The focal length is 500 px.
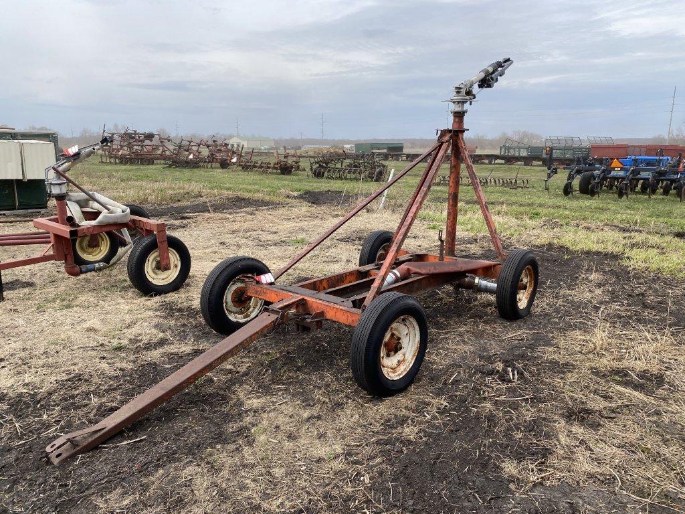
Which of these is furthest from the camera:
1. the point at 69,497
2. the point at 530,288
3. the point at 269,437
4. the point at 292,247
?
the point at 292,247

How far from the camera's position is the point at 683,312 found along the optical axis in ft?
17.5

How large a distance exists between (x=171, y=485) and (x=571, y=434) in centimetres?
236

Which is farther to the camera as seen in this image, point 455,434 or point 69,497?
point 455,434

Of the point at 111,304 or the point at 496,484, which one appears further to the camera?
the point at 111,304

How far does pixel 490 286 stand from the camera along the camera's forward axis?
5129mm

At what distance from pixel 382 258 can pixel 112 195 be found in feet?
39.1

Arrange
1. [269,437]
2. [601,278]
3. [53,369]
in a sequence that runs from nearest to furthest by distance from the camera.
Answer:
[269,437] → [53,369] → [601,278]

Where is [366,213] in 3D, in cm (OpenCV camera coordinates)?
(57, -104, 1205)

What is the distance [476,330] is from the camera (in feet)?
15.9

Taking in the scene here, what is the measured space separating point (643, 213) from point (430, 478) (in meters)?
13.0

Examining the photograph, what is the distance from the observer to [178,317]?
5.08m

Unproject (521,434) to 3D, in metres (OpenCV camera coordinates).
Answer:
(1.10, 1.10, 3.08)

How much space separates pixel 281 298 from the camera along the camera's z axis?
4.10 m

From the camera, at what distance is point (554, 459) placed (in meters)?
2.84

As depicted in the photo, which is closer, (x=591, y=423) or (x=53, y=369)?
(x=591, y=423)

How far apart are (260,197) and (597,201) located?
1087cm

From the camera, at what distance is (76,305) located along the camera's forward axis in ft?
17.6

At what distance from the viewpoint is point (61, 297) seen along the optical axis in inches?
222

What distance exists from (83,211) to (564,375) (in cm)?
576

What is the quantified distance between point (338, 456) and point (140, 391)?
161 cm

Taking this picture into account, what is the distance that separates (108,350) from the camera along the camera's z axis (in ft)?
13.9

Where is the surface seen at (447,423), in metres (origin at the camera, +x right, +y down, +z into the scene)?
(0.68, 1.07, 3.21)
